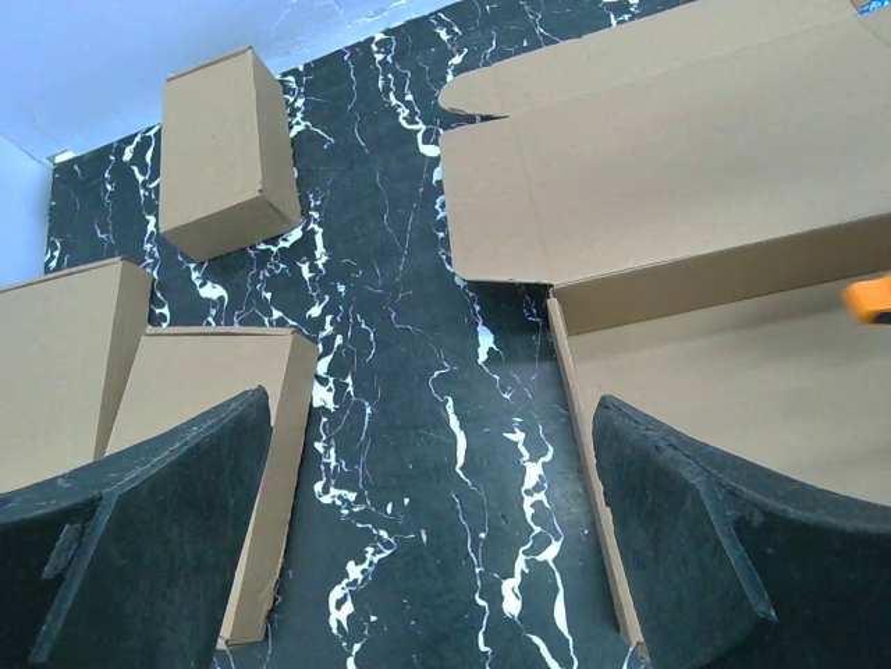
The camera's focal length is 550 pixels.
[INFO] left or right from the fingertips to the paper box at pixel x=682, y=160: right
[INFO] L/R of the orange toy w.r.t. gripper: right
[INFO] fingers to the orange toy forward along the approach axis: 3 in
